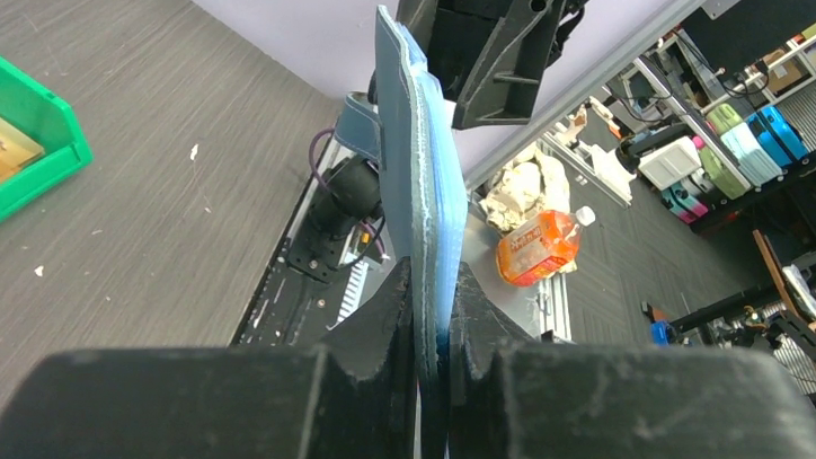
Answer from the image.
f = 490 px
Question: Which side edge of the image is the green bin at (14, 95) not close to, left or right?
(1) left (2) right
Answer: (2)

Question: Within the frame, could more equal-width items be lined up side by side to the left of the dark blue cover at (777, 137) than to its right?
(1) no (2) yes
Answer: (2)

